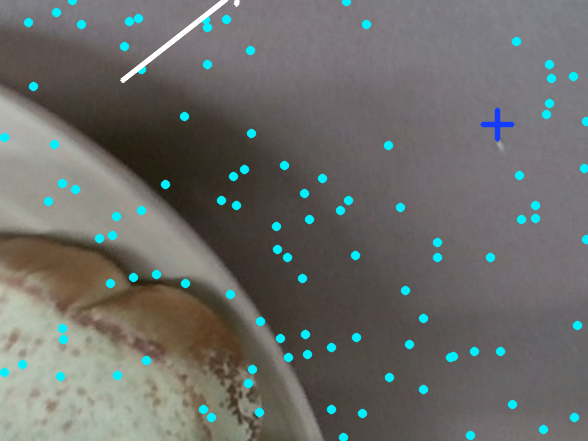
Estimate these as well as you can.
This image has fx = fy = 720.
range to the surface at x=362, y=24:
18.5 centimeters.
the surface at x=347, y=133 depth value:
19.2 centimeters.
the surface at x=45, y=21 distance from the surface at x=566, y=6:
13.6 centimeters.
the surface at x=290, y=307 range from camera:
20.6 centimeters.
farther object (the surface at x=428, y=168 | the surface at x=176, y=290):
The surface at x=428, y=168.
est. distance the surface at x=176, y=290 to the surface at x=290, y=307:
5.3 centimeters.
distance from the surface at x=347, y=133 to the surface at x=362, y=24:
2.8 centimeters.
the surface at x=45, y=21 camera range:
19.5 centimeters.
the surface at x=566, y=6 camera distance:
17.8 centimeters.
